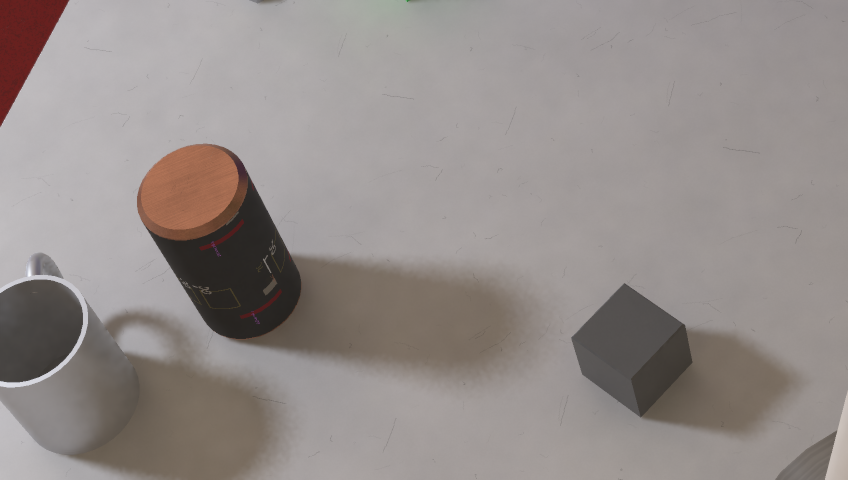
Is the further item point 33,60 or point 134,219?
point 33,60

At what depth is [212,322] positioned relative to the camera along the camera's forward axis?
1.11 meters

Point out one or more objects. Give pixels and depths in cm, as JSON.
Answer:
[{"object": "mug", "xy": [80, 383], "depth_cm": 105.8}]

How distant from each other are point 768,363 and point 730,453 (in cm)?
6.0

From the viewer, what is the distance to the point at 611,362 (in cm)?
101.2

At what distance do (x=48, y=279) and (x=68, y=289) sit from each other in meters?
0.01

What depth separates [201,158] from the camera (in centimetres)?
105.3

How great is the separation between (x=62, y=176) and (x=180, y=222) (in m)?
0.23

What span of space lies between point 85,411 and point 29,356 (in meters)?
0.07

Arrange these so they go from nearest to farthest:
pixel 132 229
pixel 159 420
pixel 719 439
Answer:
pixel 719 439
pixel 159 420
pixel 132 229

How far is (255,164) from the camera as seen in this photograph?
1.20 m

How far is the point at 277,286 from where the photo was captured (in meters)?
1.10

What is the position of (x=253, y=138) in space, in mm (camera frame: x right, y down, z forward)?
(-113, -67, 1212)

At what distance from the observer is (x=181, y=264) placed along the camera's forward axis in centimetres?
105.7

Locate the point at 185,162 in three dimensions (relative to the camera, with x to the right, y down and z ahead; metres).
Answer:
(-0.137, -0.044, 1.054)

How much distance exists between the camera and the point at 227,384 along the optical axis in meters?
1.11

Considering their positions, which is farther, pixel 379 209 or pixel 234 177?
pixel 379 209

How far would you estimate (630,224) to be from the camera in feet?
3.65
